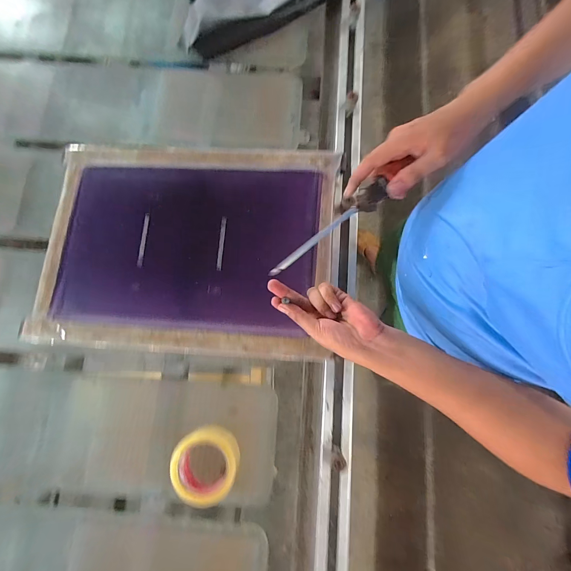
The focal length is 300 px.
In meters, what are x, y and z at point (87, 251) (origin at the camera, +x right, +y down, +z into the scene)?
(-0.375, -0.065, 0.563)

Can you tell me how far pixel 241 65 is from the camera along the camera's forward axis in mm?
688

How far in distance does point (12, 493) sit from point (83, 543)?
153 mm

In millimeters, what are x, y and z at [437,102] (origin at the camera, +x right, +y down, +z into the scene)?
(759, -912, 1487)

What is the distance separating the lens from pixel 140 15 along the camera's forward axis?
0.686 meters

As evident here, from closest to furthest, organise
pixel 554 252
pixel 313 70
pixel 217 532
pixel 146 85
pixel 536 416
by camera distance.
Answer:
pixel 554 252
pixel 536 416
pixel 217 532
pixel 146 85
pixel 313 70

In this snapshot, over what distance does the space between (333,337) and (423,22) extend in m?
1.994

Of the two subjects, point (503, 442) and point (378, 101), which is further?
point (378, 101)

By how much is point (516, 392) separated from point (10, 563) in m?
0.775

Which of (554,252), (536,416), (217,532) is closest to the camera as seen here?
(554,252)

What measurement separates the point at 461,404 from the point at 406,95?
1734mm

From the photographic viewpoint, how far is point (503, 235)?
0.823ft

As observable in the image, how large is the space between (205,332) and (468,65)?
214.7 centimetres

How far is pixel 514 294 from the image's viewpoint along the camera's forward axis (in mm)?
234

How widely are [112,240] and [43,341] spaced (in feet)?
0.712

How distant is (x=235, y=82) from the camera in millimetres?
670

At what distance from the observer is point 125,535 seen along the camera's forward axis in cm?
49.3

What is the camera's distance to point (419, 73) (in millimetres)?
1587

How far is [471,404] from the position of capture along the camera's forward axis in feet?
1.093

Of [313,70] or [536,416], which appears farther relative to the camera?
[313,70]

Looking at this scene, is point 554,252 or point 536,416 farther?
point 536,416

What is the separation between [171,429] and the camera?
1.747 feet

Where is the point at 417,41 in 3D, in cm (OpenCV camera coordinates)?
(69.8, -128.9, 157.0)
